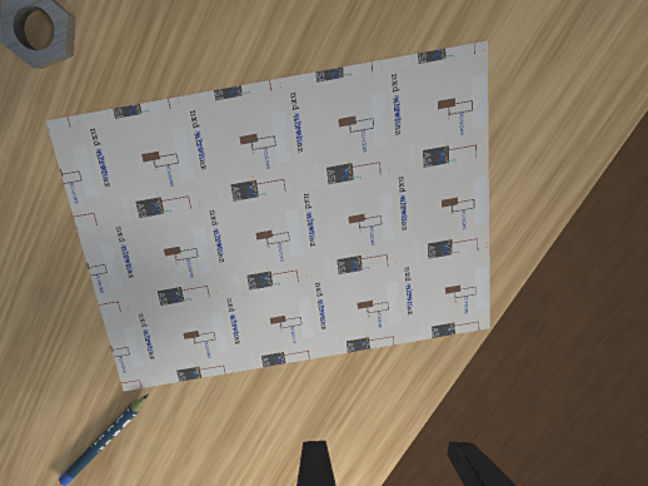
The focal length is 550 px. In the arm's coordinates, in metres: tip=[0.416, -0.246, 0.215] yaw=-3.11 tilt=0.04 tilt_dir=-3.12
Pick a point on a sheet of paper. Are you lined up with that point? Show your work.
Sheet of paper: pixel (287, 216)
Going straight down, the gripper lands at: (285, 228)
Error right in the picture ~ 0.001 m
Error up in the picture ~ 0.009 m
Picture right, in the arm's axes = (cos(yaw), sin(yaw)) = (cos(-3.11), sin(-3.11)) = (-1.000, -0.032)
Picture up, in the arm's axes = (-sin(yaw), cos(yaw)) = (0.032, -1.000)
Move = error right * picture right + error up * picture up = 0.001 * (-1.000, -0.032) + 0.009 * (0.032, -1.000) = (-0.001, -0.009) m
Goal = tip + move = (0.416, -0.246) + (-0.001, -0.009) = (0.415, -0.255) m
Length of the move = sqrt((-0.001)**2 + (-0.009)**2) = 0.009 m
Lined up (within 0.02 m)? 0.009 < 0.02, so yes
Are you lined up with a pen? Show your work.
Pen: pixel (101, 441)
Going straight down, the gripper lands at: (285, 228)
Error right in the picture ~ -0.146 m
Error up in the picture ~ -0.174 m
Picture right, in the arm's axes = (cos(yaw), sin(yaw)) = (cos(-3.11), sin(-3.11)) = (-1.000, -0.032)
Picture up, in the arm's axes = (-sin(yaw), cos(yaw)) = (0.032, -1.000)
Move = error right * picture right + error up * picture up = -0.146 * (-1.000, -0.032) + (-0.174) * (0.032, -1.000) = (0.140, 0.179) m
Goal = tip + move = (0.416, -0.246) + (0.140, 0.179) = (0.556, -0.067) m
Length of the move = sqrt(0.140**2 + 0.179**2) = 0.227 m
Lined up (within 0.02 m)? 0.227 >= 0.02, so no
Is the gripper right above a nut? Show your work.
Nut: pixel (19, 40)
Going straight down, the gripper lands at: (285, 228)
Error right in the picture ~ -0.168 m
Error up in the picture ~ 0.120 m
Picture right, in the arm's axes = (cos(yaw), sin(yaw)) = (cos(-3.11), sin(-3.11)) = (-1.000, -0.032)
Picture up, in the arm's axes = (-sin(yaw), cos(yaw)) = (0.032, -1.000)
Move = error right * picture right + error up * picture up = -0.168 * (-1.000, -0.032) + 0.120 * (0.032, -1.000) = (0.172, -0.115) m
Goal = tip + move = (0.416, -0.246) + (0.172, -0.115) = (0.588, -0.361) m
Length of the move = sqrt(0.172**2 + (-0.115)**2) = 0.207 m
Lined up (within 0.02 m)? 0.207 >= 0.02, so no
